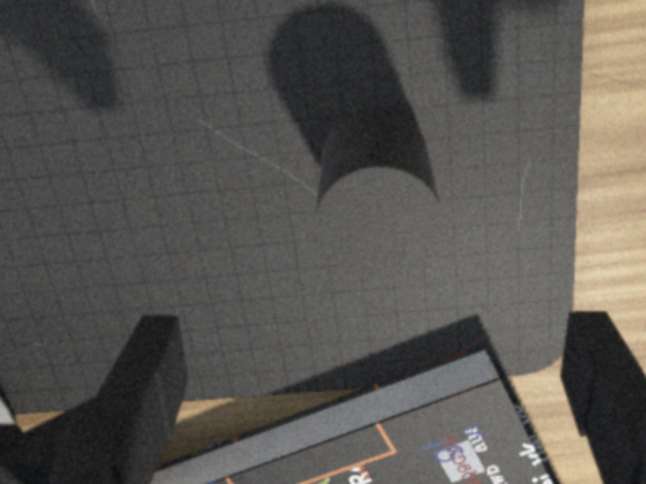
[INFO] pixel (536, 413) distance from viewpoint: 21.9 centimetres
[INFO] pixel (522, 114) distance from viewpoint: 17.3 centimetres
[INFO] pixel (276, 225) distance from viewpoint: 18.9 centimetres
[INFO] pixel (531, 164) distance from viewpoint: 17.9 centimetres
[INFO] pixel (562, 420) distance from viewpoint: 22.0 centimetres
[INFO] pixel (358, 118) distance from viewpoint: 16.9 centimetres
